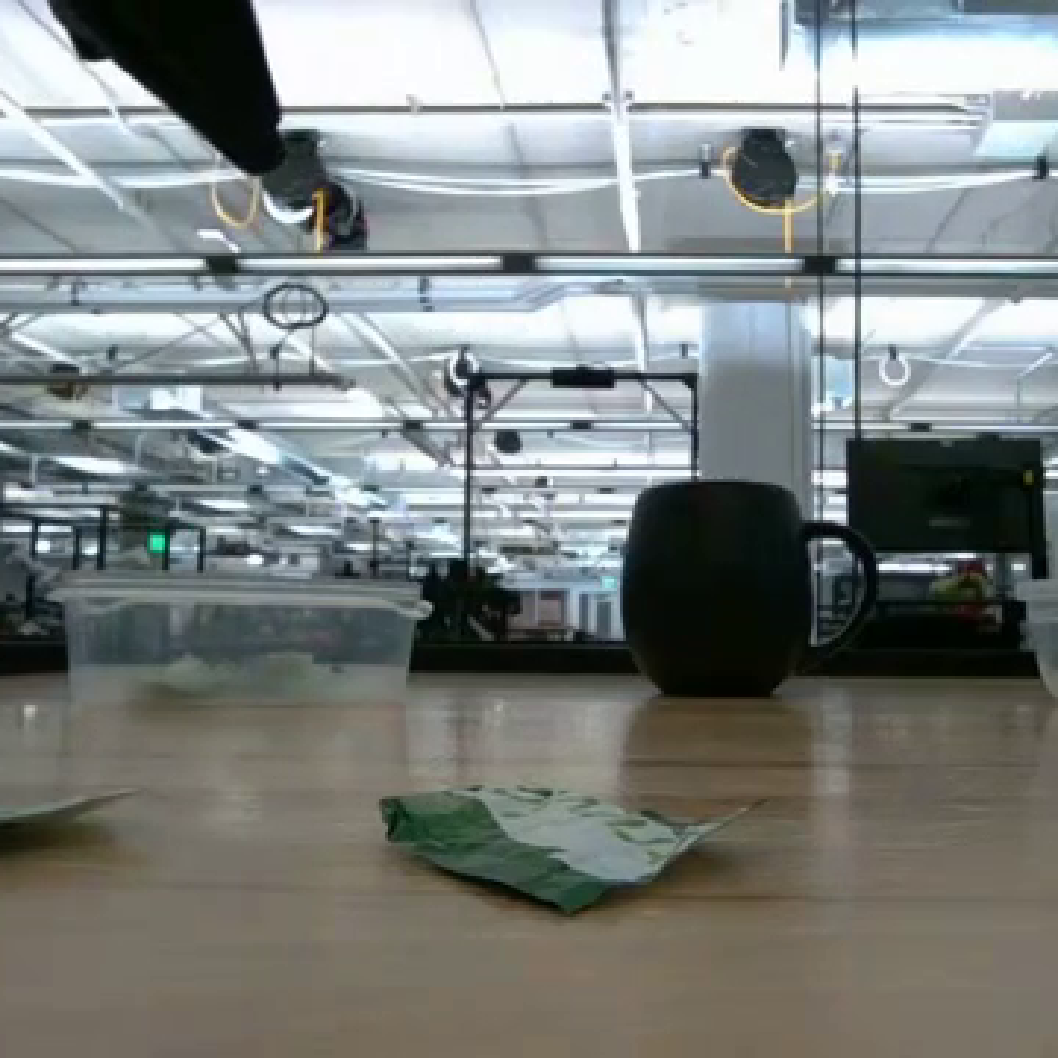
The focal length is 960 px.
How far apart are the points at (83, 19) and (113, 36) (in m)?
0.015
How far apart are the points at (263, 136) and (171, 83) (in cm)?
2.6
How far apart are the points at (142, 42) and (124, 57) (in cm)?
0.9
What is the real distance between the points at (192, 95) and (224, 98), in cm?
3.7
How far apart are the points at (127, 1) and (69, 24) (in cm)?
9.8
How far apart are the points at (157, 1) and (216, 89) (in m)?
0.021
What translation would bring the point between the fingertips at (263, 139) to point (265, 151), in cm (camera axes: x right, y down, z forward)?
-0.4, -0.2, 1.3
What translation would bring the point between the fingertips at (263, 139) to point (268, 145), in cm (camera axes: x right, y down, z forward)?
-0.4, -0.4, 1.3
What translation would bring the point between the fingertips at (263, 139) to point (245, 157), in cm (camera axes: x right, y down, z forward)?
-0.9, 0.0, 1.1
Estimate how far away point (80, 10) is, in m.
0.257
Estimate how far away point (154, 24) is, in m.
0.221
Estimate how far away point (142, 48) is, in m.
0.257
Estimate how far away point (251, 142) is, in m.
0.262
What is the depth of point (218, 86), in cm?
23.0
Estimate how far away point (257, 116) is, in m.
0.235
